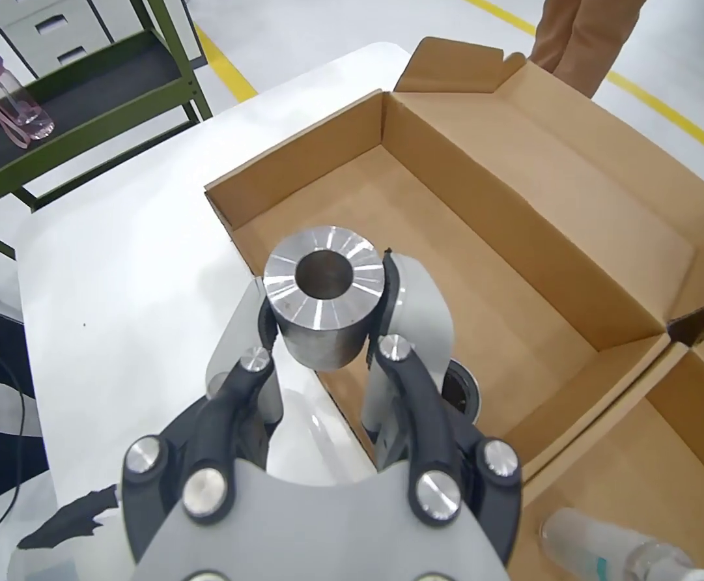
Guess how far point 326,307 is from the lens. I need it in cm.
about 10.1 centimetres
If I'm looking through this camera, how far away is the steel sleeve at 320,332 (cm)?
about 9.9 centimetres
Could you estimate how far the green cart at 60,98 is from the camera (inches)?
about 29.1 inches
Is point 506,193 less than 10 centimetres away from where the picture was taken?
no
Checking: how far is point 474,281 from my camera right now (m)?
about 0.295 metres
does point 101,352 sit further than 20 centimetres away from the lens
yes
